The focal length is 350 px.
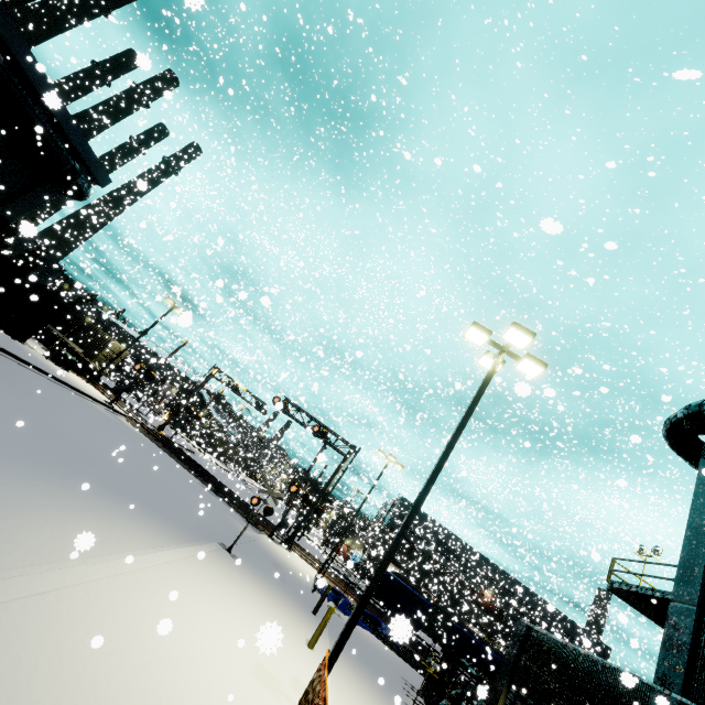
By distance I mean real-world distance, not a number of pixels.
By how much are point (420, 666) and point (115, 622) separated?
72.8ft

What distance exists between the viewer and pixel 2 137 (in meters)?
17.3

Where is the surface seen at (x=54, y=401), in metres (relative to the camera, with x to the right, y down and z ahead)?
(-14.33, 2.36, 16.95)

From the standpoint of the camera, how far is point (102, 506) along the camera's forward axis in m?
9.78

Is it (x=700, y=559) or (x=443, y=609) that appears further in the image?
(x=443, y=609)

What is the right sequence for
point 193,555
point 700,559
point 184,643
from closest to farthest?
point 184,643, point 193,555, point 700,559

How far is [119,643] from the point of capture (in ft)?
16.4

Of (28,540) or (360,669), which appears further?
(360,669)

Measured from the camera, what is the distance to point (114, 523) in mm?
9273

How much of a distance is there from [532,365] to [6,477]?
13.1 metres

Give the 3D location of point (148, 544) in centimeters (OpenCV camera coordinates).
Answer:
(-556, 523, 959)

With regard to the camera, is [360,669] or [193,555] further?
[360,669]

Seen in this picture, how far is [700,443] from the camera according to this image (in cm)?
1411

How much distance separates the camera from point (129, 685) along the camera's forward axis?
4.44 meters

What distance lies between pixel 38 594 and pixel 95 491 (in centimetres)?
655

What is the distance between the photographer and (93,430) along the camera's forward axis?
680 inches

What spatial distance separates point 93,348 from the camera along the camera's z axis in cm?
3212

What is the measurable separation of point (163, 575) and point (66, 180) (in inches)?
846

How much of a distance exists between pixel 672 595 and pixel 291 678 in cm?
1224

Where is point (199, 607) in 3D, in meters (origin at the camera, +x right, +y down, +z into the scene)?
(-3.34, 5.59, 7.73)

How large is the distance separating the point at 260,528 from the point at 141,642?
23484 millimetres

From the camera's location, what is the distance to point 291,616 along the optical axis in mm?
11836

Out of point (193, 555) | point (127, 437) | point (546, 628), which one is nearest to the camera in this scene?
point (193, 555)
